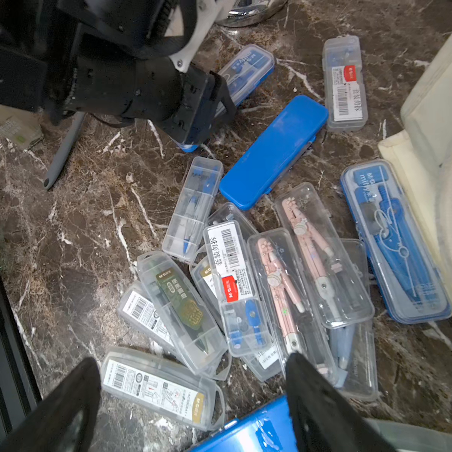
- Find the left/right offset of the blue case at <276, 149> relative to the tips of the gripper. Round it.
- 10 cm right
- Along the approach vector, what's the offset from the TCP to the blue case at <276, 149>? Round it.
- 25 cm
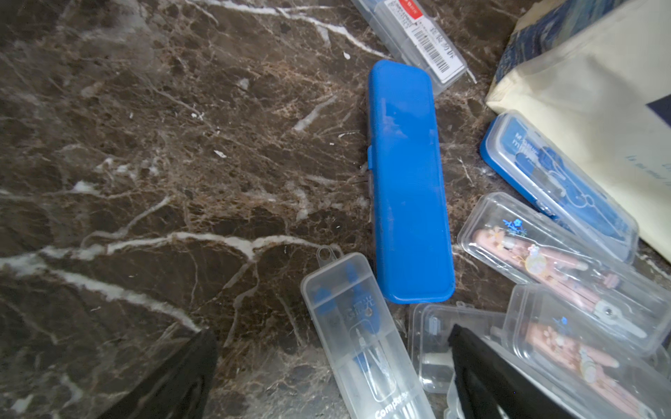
- Find the left/right offset of the frosted plastic barcode-labelled compass case at <369, 360> relative to the tips of the gripper. Round it.
- 2 cm right
- Along the approach vector, what's the offset from the TCP to the plain blue case at <413, 246>? Round it.
- 6 cm
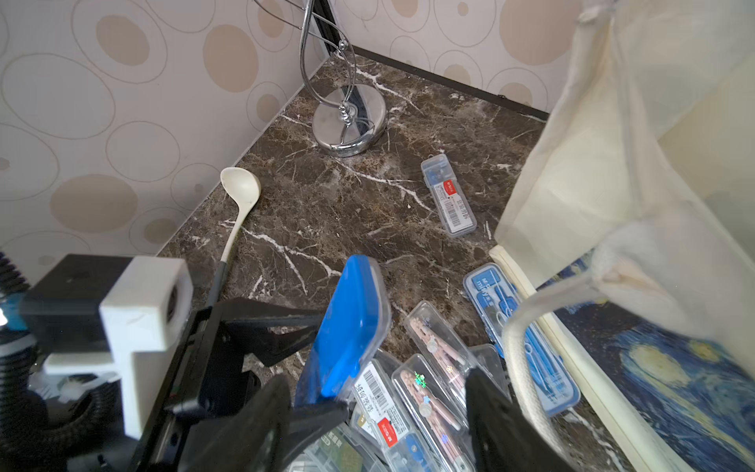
- Find the left/right offset of the blue-lidded case at <355, 327> relative to the tips of the gripper. Round it.
- 1 cm left
- Along the approach vector, what's the offset from the TCP to the blue-lidded case at <355, 327>? Round it.
- 3 cm
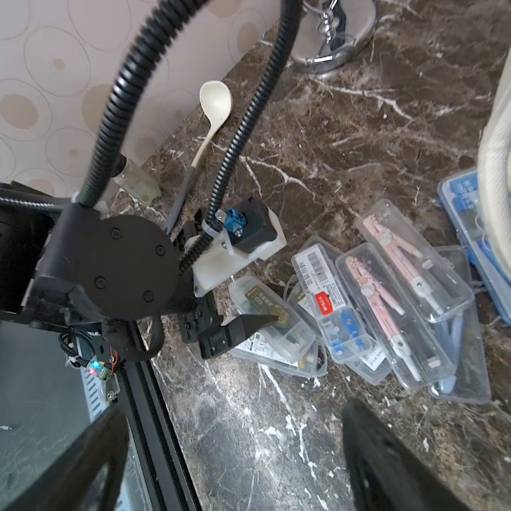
- Find the left/right offset of the case at <440, 293> relative to the tips of the gripper. Round it.
- 19 cm right
- Along the approach vector, what's the offset from the TCP to the case at <440, 293>? Round it.
- 16 cm
